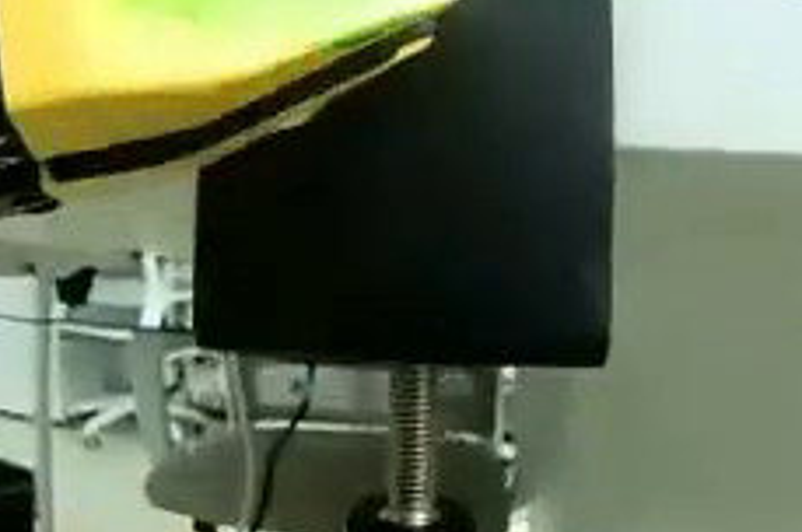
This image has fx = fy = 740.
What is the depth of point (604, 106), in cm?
8.2
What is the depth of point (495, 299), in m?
0.081
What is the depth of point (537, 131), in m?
0.082
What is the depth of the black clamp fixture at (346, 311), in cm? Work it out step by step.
Actual span ~ 4.7 cm
Edges: (197, 311), (607, 311)
Span in pixels = 607 - 197 = 410 px
Depth = focal length * actual span / span in pixels = 740 * 4.7 / 410 = 8.5 cm
